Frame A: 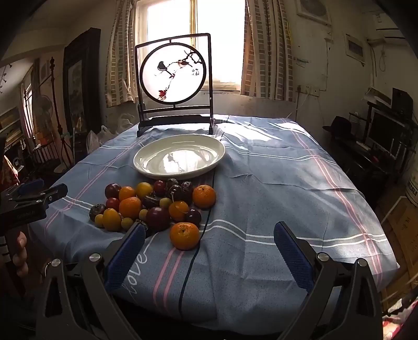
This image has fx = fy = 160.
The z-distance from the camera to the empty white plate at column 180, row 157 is 18 in.
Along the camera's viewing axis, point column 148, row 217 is 9 in out.
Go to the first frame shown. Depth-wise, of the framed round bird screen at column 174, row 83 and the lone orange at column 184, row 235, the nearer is the lone orange.
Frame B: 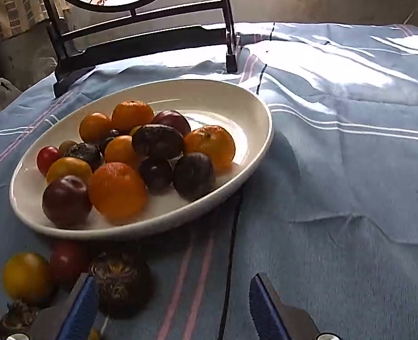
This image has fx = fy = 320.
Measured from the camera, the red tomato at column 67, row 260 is 7 in away.
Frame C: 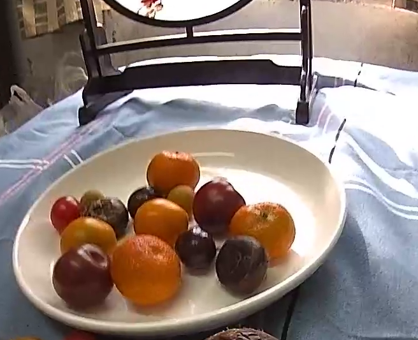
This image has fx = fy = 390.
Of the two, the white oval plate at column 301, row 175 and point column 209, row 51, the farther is point column 209, row 51.
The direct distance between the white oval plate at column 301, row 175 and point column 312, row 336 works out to 6 in.
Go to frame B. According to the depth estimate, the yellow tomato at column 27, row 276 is 7 in from the camera.
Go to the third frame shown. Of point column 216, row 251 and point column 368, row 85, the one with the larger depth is point column 368, row 85.
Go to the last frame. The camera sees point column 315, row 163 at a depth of 13 in.
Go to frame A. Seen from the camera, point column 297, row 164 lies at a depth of 16 in.
